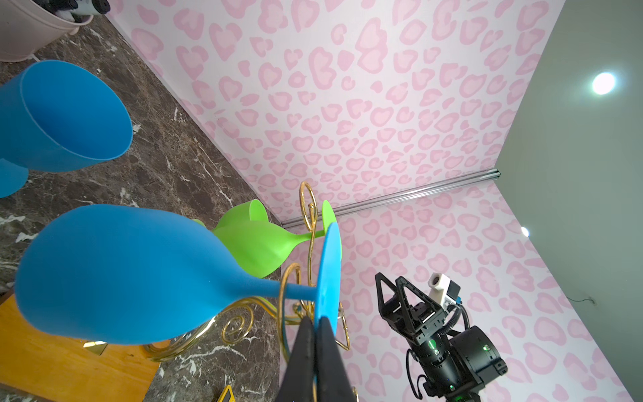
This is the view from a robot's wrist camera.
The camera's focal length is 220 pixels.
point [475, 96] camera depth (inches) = 26.9
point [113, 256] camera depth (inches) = 4.5
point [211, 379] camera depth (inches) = 18.7
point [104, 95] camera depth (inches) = 9.2
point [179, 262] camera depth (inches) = 4.8
